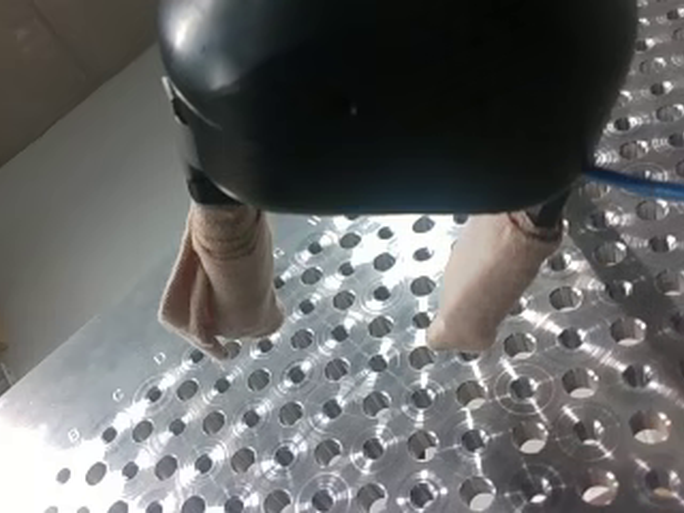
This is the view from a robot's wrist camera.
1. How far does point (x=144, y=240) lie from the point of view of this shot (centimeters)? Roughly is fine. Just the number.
151
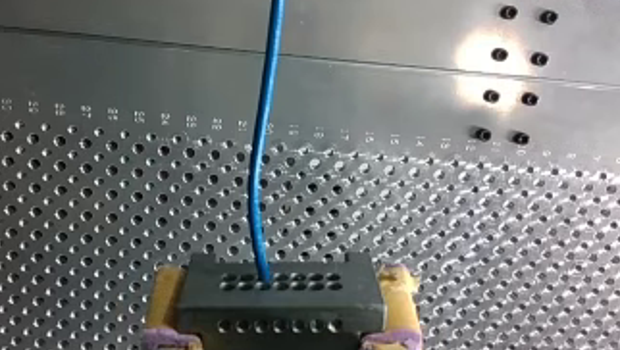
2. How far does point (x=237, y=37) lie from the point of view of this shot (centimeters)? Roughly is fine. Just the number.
44
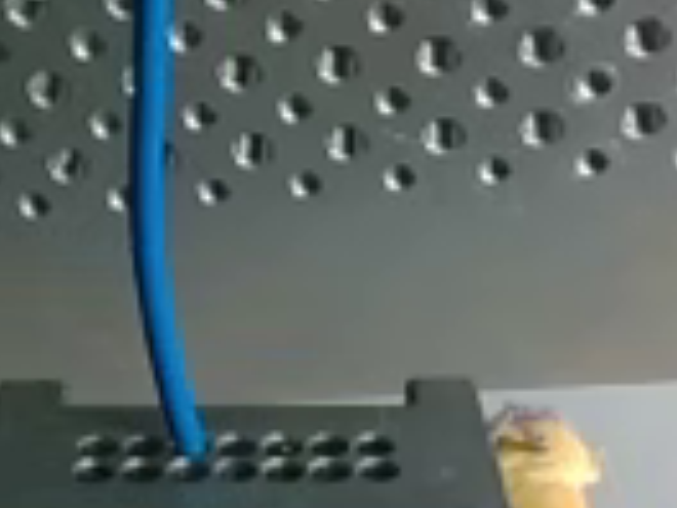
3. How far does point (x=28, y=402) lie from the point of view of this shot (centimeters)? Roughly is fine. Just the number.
11
